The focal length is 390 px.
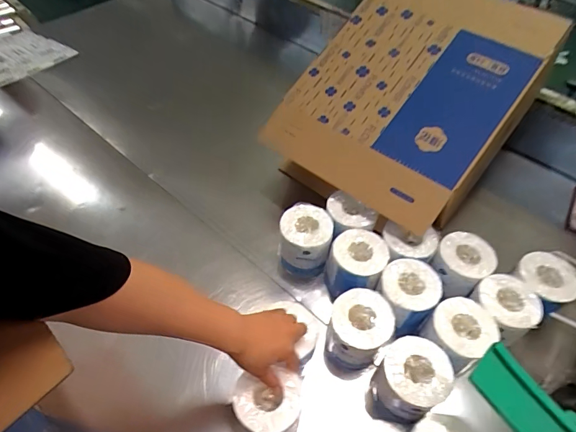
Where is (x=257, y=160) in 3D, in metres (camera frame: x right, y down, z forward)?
(-0.091, -0.168, 1.185)

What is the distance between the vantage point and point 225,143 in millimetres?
1307

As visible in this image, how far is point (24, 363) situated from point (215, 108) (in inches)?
45.47

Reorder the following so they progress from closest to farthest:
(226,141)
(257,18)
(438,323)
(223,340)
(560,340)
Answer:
(223,340) < (438,323) < (560,340) < (226,141) < (257,18)

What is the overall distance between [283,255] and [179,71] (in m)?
1.04

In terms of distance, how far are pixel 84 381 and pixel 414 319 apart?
1.831 feet

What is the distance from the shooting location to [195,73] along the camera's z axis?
147.8 cm

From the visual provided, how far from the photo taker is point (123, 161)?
3.368 ft

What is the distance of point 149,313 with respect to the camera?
1.393 ft

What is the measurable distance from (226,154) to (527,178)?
920 mm

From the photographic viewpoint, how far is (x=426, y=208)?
69.7 centimetres

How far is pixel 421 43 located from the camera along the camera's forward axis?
84.9cm

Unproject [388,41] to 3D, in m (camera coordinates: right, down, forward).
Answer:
(0.217, -0.377, 0.847)

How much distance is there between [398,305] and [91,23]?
151.9 cm

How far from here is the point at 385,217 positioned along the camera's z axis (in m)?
0.73

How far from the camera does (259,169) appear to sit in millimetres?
1179

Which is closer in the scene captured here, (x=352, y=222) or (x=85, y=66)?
(x=352, y=222)

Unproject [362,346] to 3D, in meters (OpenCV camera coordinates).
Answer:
(0.114, 0.200, 0.599)

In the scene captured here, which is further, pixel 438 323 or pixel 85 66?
pixel 85 66

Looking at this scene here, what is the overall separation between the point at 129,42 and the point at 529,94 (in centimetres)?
139.3

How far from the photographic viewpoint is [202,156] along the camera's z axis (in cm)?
133.3

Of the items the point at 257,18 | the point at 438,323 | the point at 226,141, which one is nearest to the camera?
the point at 438,323

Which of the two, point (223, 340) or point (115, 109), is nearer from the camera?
point (223, 340)
